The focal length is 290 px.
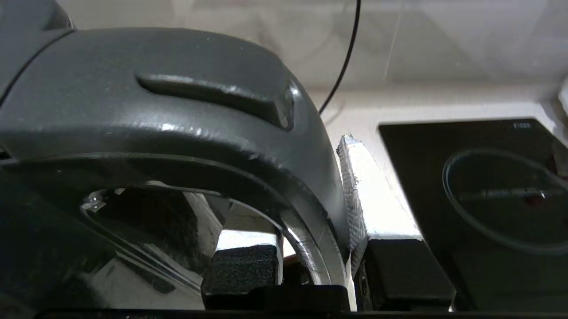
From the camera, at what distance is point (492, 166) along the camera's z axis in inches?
18.76

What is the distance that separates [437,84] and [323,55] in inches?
9.38

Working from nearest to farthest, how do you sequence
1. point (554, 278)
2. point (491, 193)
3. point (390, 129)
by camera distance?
point (554, 278), point (491, 193), point (390, 129)

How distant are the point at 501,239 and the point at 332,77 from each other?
1.223 feet

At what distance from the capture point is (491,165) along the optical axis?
0.480m

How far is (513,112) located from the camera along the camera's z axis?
580 mm

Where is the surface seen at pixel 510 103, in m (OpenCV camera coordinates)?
(0.463, -0.123, 0.589)

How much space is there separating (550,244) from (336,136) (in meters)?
0.340

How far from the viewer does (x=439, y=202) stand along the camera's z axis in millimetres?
429

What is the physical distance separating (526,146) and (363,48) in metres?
0.339

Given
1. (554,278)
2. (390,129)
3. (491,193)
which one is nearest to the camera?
(554,278)

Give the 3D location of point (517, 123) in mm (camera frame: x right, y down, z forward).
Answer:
(449, -78, 555)

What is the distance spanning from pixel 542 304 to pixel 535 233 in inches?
4.04

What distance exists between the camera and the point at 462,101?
0.584 m

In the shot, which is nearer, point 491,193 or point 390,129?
point 491,193

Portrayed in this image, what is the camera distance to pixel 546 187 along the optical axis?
44.5cm

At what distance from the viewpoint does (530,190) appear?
44.1 cm

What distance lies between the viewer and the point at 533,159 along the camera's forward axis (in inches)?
19.21

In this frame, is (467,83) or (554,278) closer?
(554,278)

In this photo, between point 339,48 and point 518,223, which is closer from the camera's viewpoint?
point 518,223

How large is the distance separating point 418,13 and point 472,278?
0.408 metres

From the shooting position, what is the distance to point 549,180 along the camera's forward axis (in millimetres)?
455

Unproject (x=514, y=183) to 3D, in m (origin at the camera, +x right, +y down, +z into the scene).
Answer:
(0.362, 0.031, 0.451)
